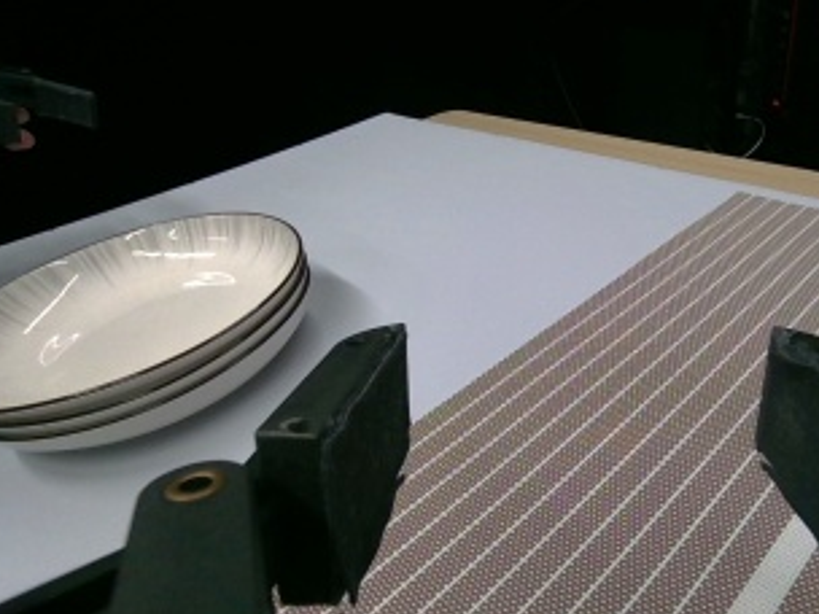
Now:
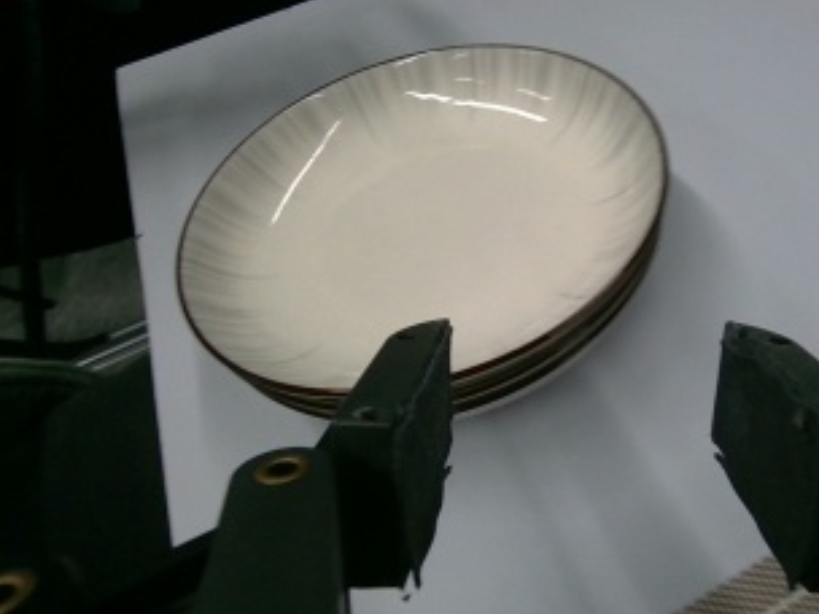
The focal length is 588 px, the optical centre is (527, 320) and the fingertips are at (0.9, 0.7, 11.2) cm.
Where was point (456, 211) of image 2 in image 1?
[177, 321]
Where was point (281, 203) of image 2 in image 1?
[22, 334]
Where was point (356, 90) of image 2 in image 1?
[96, 256]
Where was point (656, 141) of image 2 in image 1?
[298, 245]
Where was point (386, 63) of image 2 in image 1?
[119, 235]
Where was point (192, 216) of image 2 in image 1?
out of view
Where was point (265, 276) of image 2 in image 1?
[3, 378]
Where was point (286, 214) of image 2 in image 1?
[26, 340]
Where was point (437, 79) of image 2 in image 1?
[163, 242]
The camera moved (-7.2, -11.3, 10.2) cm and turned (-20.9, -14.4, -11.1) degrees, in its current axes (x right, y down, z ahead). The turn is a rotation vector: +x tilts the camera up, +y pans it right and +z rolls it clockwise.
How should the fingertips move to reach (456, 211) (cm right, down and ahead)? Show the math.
In image 1: (177, 321)
Lens distortion: small
Without the rotation = (177, 321) rotated by (20.9, 14.4, 11.1) degrees = (361, 55)
Disparity in y = 55 - 211 = -156 px
Pixels from centre = 55 - 320 = -265 px
Depth = (focal length * move down - pixels from centre * move ahead) / disparity = (588 * (-11.3) - (-265) * 10.2) / (-156) = (-6644.4 - (-2703)) / (-156) = -3941.4 / (-156) = 25.3 cm
Right of the camera = (x - centre x) * depth / focal length = (456 - 527) * 25.3 / 588 = -3.1 cm
Down from the camera = (y - centre y) * depth / focal length = (211 - 320) * 25.3 / 588 = -4.7 cm
From the fingertips = (right, down, depth) - fingertips = (-3.1, -4.7, 25.3) - (0.9, 0.7, 11.2) = (-4.0, -5.4, 14.1) cm
Between the fingers? no
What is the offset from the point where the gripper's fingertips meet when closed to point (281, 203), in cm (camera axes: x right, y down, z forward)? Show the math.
In image 1: (22, 334)
Lens distortion: small
Without the rotation = (22, 334) rotated by (20.9, 14.4, 11.1) degrees = (234, 48)
Disparity in y = 48 - 203 = -155 px
Pixels from centre = 48 - 320 = -272 px
Depth = (focal length * move down - pixels from centre * move ahead) / disparity = (588 * (-11.3) - (-272) * 10.2) / (-155) = (-6644.4 - (-2774.4)) / (-155) = -3870 / (-155) = 25.0 cm
Right of the camera = (x - centre x) * depth / focal length = (281 - 527) * 25.0 / 588 = -10.5 cm
Down from the camera = (y - centre y) * depth / focal length = (203 - 320) * 25.0 / 588 = -5.0 cm
From the fingertips = (right, down, depth) - fingertips = (-10.5, -5.0, 25.0) - (0.9, 0.7, 11.2) = (-11.4, -5.7, 13.8) cm
Between the fingers? no
